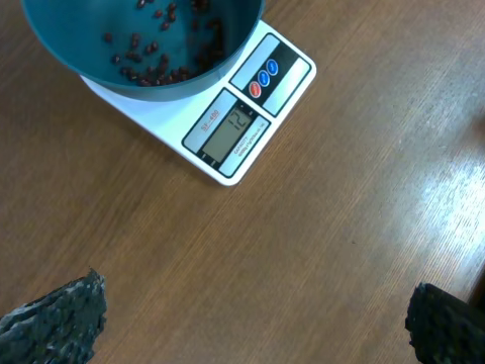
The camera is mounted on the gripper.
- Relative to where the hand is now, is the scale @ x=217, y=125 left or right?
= left
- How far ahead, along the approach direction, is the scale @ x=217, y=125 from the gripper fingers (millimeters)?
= 222
